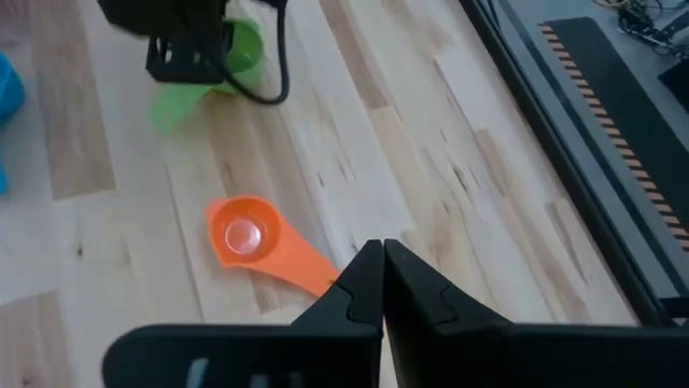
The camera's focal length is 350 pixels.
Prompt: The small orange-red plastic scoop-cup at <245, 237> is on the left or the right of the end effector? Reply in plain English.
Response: Left, as far as I can tell.

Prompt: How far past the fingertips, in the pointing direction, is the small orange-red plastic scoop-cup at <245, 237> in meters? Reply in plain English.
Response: 0.182 meters or so.

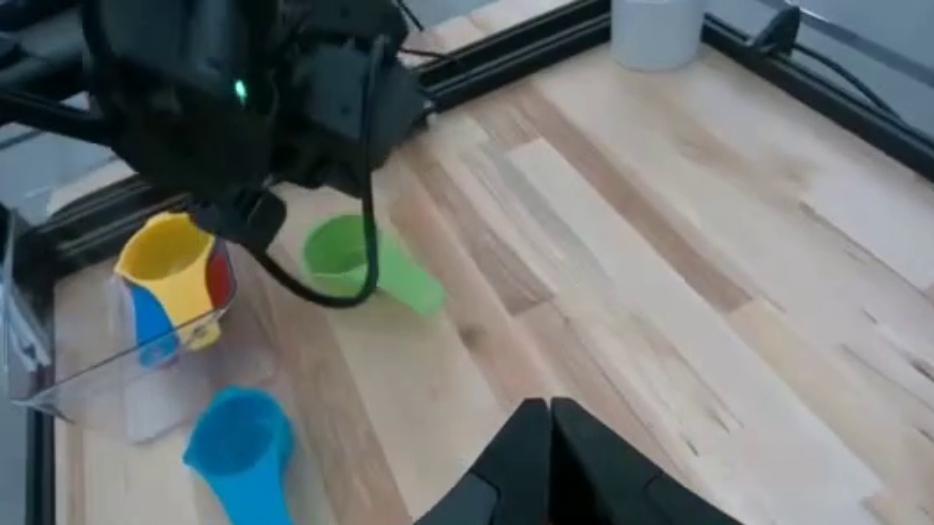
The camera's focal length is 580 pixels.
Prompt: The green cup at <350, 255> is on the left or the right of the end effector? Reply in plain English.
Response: Left, as far as I can tell.

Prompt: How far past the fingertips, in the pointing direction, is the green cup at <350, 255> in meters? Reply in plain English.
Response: 0.395 meters or so.

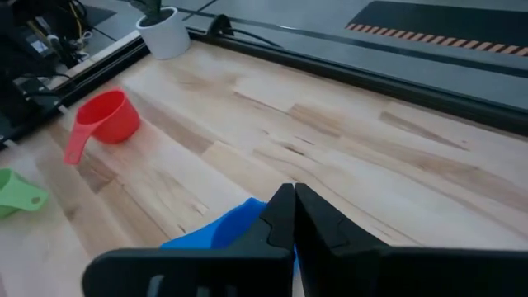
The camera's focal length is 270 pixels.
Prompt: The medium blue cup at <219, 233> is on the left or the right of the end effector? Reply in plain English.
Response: Left, as far as I can tell.

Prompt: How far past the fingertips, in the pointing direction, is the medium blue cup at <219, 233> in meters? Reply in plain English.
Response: 0.108 meters or so.

